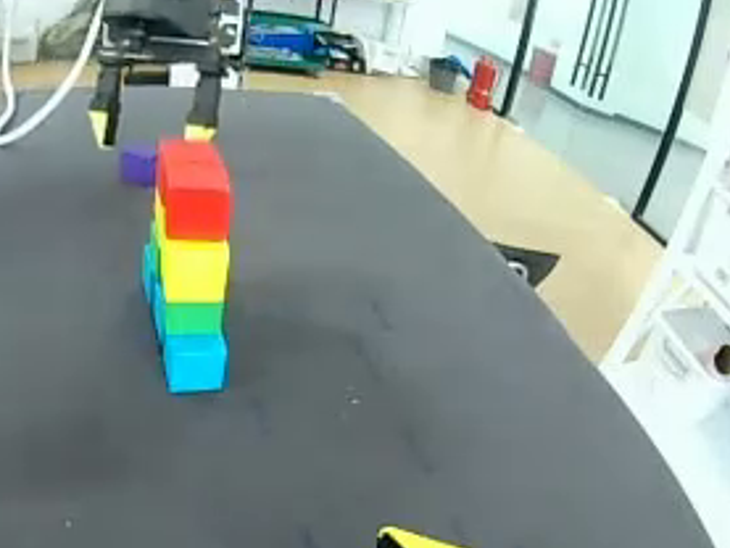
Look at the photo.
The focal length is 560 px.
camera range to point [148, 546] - 21 cm
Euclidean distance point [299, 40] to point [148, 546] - 412 cm
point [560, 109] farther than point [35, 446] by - 389 cm
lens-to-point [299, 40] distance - 388 cm
